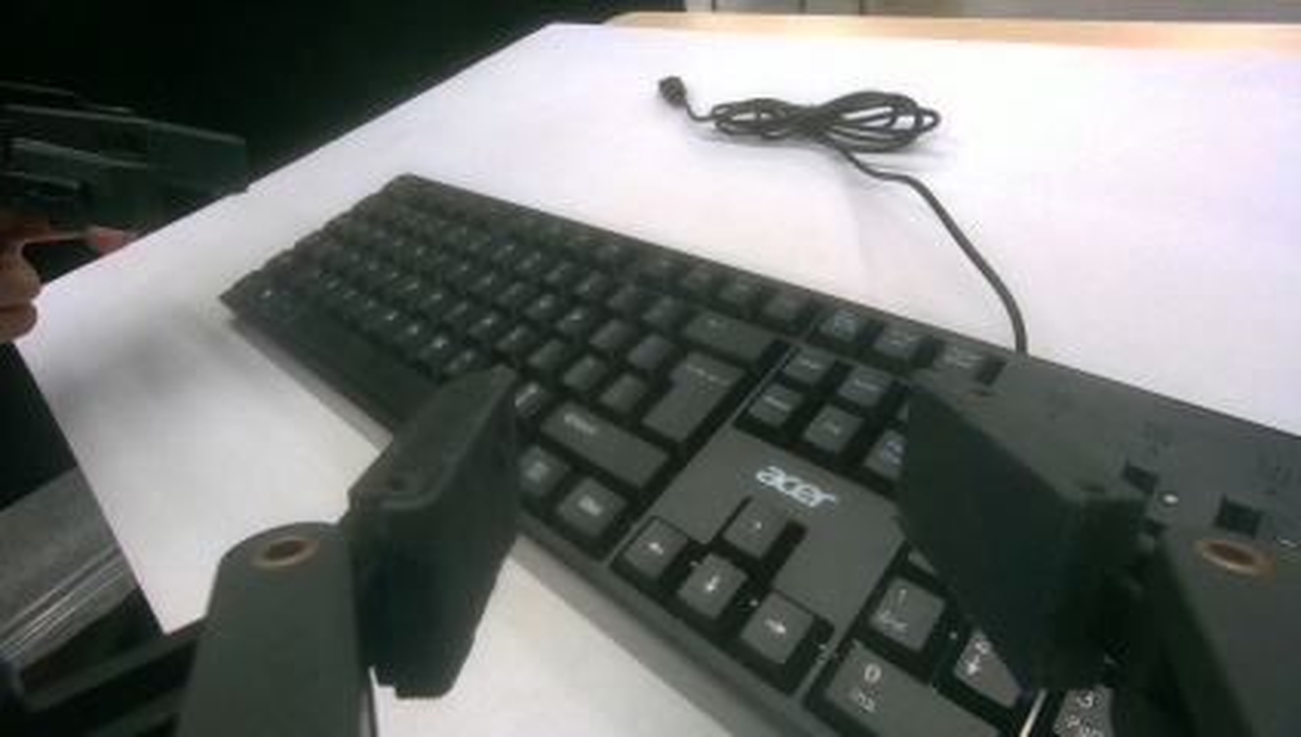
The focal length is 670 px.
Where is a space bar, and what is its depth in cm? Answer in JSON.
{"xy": [366, 376], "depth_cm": 26.4}
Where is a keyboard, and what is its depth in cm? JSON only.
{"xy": [710, 400], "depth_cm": 20.8}
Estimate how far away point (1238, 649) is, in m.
0.047
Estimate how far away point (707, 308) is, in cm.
24.9
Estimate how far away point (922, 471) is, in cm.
8.2
